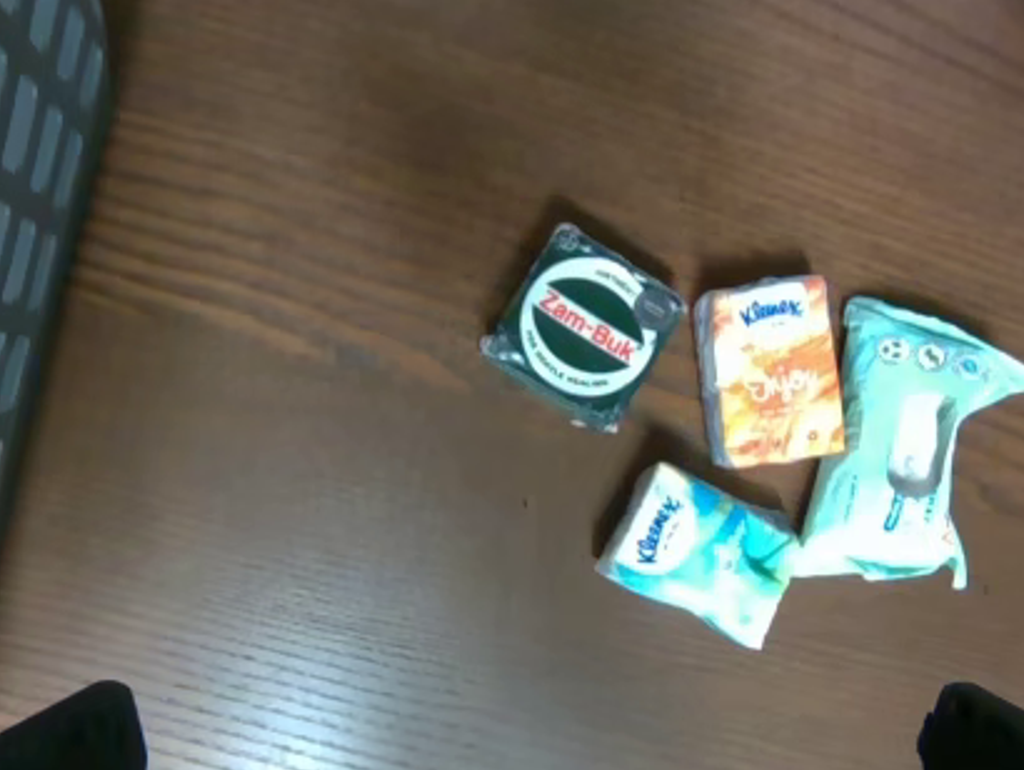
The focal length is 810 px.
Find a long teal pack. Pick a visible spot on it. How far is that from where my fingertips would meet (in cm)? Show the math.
Where the fingertips would meet: at (517, 733), depth ~ 9.5 cm
Long teal pack: at (927, 373), depth ~ 33.5 cm
Forward = object depth - fingertip depth = 33.5 - 9.5 = 24.0 cm
Right of the fingertips ~ 16.8 cm
Down from the fingertips ~ -6.4 cm
Distance = sqrt(forward**2 + right**2 + down**2) = sqrt(24.0**2 + 16.8**2 + (-6.4)**2) = 30.0 cm
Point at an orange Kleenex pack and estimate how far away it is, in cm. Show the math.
Position in the image: (765, 341)
Edge pixels: (757, 283), (779, 461)
Apparent span = sqrt((779 - 757)**2 + (461 - 283)**2) = 179 px
True span ~ 7.3 cm
Distance = focal length * true span / apparent span = 810 * 7.3 / 179 = 33.0 cm
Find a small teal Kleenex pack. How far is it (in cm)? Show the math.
Position in the image: (700, 548)
Edge pixels: (627, 515), (782, 591)
Apparent span = sqrt((782 - 627)**2 + (591 - 515)**2) = 173 px
True span ~ 7.2 cm
Distance = focal length * true span / apparent span = 810 * 7.2 / 173 = 33.7 cm
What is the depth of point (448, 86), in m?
0.339
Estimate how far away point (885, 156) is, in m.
0.367
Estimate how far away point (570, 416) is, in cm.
34.8
